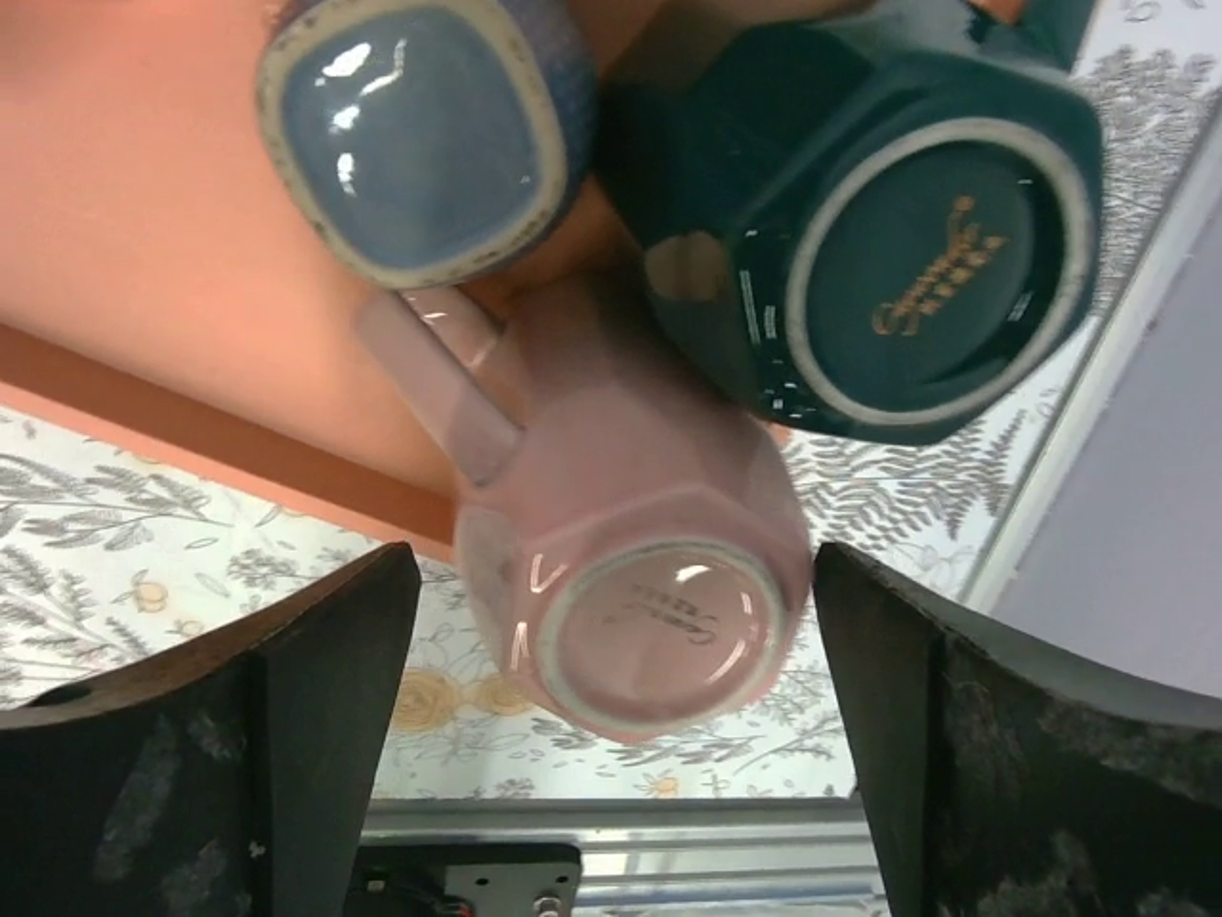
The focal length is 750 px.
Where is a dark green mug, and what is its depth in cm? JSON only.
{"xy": [860, 199], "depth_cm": 10.3}
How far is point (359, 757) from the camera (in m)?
0.12
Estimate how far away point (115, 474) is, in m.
0.24
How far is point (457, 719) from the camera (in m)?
0.32
